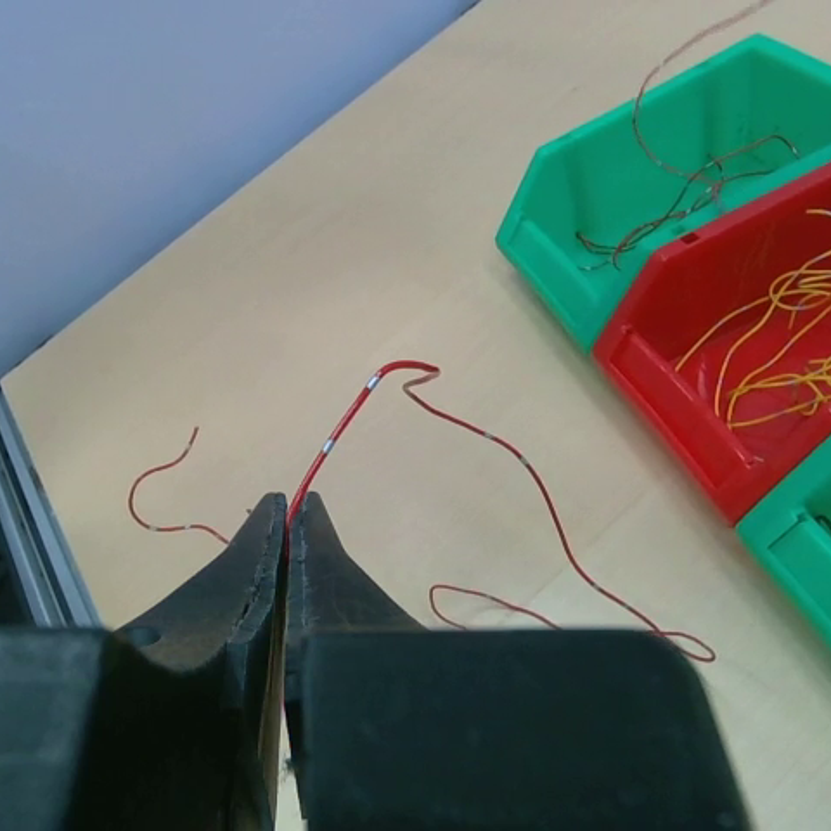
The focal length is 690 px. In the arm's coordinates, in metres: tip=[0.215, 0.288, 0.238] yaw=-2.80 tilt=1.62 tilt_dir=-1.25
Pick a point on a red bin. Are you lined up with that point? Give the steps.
Red bin: at (703, 277)
Going straight down, the gripper lands at: (497, 774)
Gap right in the image ≈ 0.152 m
Gap up in the image ≈ 0.190 m
Image right, in the arm's axes = (cos(yaw), sin(yaw)) = (cos(-2.80), sin(-2.80)) = (-0.942, -0.335)
Image up, in the arm's axes = (-sin(yaw), cos(yaw)) = (0.335, -0.942)
Move = gap right · image right + gap up · image up = 0.152 · (-0.942, -0.335) + 0.190 · (0.335, -0.942) = (-0.080, -0.230) m
Target = tip + move = (0.215, 0.288) + (-0.080, -0.230) = (0.135, 0.058) m
Length of the move = √((-0.080)² + (-0.230)²) = 0.244 m
Lined up (within 0.02 m)? 0.244 ≥ 0.02, so no
